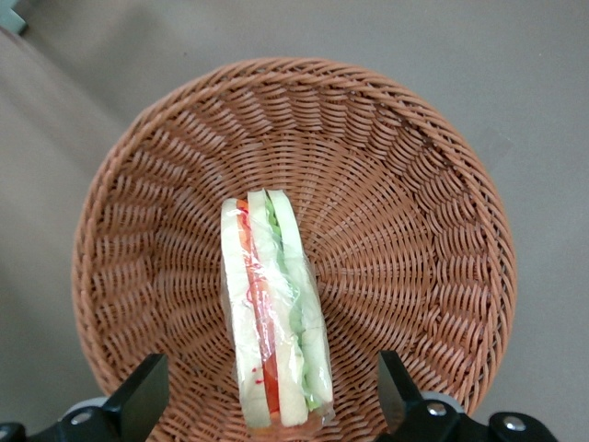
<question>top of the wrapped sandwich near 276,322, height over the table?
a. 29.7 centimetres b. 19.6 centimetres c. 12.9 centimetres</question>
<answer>c. 12.9 centimetres</answer>
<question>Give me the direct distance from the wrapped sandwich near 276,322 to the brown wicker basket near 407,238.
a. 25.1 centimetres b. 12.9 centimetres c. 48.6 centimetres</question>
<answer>b. 12.9 centimetres</answer>
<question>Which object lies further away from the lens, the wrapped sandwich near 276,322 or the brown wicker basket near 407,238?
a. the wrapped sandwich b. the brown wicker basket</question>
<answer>b. the brown wicker basket</answer>
